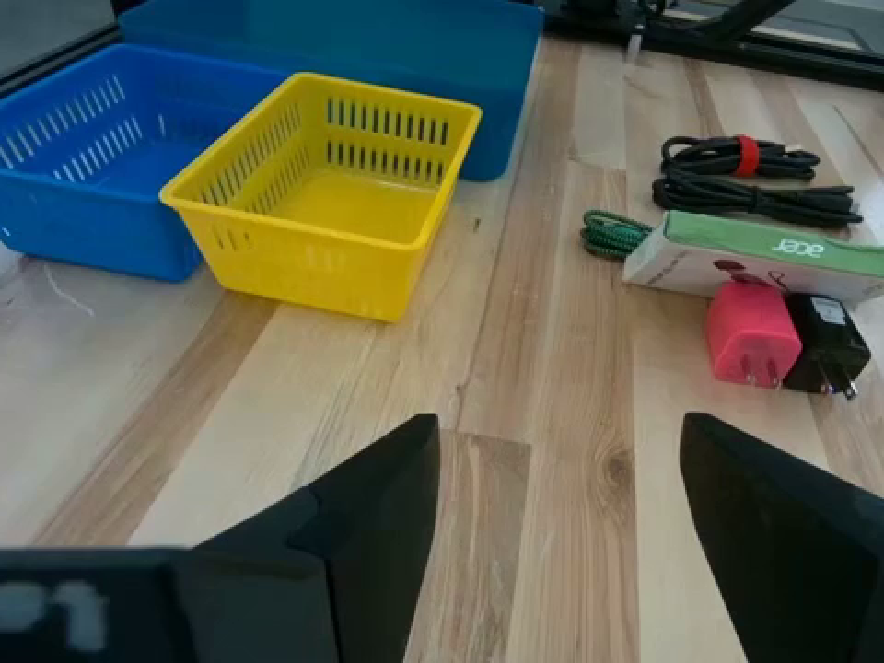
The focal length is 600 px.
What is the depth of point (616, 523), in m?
0.227
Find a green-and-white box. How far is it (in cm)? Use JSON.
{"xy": [702, 251], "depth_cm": 26.0}
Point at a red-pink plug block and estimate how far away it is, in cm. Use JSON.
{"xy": [756, 347], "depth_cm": 27.2}
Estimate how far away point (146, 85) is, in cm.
36.1
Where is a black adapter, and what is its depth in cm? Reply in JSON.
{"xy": [833, 358], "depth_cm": 27.3}
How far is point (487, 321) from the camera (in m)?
0.301
